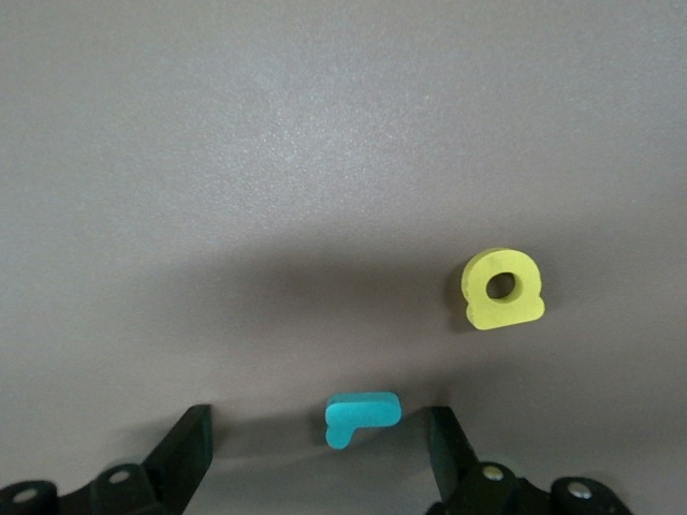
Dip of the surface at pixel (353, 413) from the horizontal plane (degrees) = 3 degrees
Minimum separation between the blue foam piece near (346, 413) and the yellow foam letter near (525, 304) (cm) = 3.5 cm
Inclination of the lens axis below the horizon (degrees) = 84 degrees
